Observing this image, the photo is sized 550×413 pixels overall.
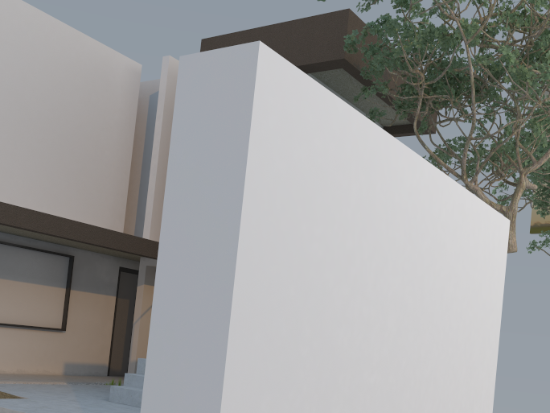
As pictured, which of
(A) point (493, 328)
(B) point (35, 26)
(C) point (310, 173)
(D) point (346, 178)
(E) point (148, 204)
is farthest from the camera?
(E) point (148, 204)

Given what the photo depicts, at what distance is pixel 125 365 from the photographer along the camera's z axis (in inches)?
513

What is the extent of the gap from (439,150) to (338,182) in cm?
681

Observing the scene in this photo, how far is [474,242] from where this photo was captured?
5983 millimetres

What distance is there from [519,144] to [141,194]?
7400 millimetres

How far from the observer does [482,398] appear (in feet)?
20.5

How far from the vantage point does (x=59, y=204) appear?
467 inches

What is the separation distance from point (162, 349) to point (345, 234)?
1.31 metres

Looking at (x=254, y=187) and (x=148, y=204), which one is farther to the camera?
(x=148, y=204)

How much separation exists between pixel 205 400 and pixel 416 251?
7.55ft

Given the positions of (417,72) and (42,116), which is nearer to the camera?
(417,72)

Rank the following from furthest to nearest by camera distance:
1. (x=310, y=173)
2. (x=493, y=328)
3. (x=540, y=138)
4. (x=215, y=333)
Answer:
(x=540, y=138)
(x=493, y=328)
(x=310, y=173)
(x=215, y=333)

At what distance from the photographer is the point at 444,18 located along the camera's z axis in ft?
28.1

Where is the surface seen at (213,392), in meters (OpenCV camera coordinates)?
(-0.28, 0.84, 3.13)

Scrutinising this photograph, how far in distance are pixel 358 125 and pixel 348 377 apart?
146 centimetres

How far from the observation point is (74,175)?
12.1 m

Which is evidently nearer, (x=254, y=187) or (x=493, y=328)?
(x=254, y=187)

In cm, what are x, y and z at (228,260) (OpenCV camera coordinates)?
(-21, 24, 324)

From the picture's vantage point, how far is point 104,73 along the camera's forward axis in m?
12.8

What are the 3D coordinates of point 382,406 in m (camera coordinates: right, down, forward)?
(0.70, 1.29, 4.50)

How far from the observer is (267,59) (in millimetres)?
3455

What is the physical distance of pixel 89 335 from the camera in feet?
40.2

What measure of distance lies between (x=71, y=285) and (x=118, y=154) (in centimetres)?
259
